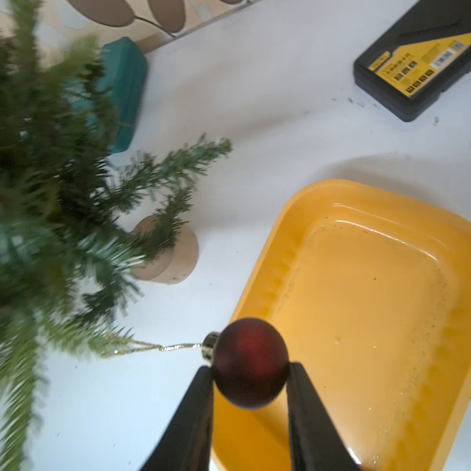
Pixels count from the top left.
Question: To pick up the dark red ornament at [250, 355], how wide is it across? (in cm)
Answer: 2.7 centimeters

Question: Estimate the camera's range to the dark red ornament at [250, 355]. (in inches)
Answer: 3.6 inches

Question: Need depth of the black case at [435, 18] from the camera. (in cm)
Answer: 26.2 centimeters

